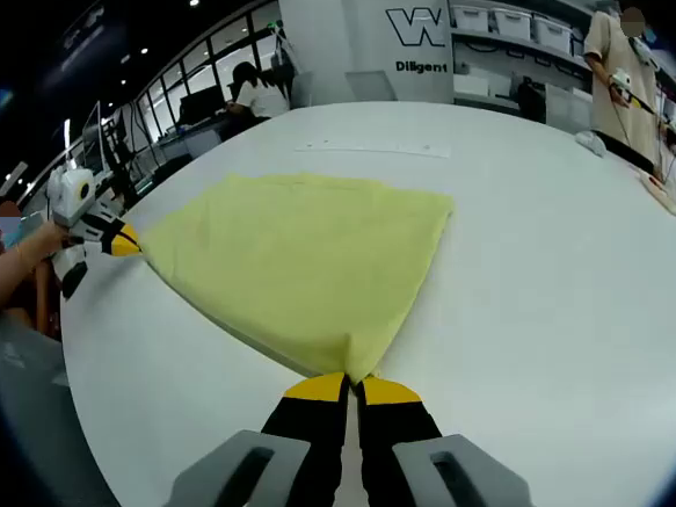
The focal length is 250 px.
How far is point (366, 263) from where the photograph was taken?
6.96 inches

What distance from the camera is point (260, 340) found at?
0.507 ft

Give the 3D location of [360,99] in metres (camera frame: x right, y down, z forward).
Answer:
(0.158, -1.189, 1.609)

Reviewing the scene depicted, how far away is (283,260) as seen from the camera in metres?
0.197

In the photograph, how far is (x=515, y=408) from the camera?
90 mm

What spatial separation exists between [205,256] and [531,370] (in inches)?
11.43

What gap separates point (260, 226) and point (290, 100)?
225.2 centimetres

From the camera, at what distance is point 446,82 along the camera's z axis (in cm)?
178.7

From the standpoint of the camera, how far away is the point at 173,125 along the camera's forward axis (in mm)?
2624

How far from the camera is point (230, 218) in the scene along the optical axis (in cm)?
27.1

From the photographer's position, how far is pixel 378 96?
1.659 metres

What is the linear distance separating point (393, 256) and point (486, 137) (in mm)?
438

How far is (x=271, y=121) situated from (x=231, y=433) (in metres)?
1.026

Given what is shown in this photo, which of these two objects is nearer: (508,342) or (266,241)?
(508,342)

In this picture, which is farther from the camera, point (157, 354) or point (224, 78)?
point (224, 78)

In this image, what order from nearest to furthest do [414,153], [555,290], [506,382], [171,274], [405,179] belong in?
[506,382] → [555,290] → [171,274] → [405,179] → [414,153]

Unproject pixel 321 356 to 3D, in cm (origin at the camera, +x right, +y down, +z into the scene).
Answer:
(-1.0, 5.9, 13.1)

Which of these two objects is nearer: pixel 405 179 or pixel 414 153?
pixel 405 179

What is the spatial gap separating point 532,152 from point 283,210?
480 mm

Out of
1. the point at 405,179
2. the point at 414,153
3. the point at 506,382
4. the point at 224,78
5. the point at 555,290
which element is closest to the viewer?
the point at 506,382

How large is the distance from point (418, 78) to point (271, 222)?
8.265 feet

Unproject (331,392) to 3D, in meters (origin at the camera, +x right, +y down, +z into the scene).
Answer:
(-0.003, 0.056, 0.087)

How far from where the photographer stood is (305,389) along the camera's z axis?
0.292ft
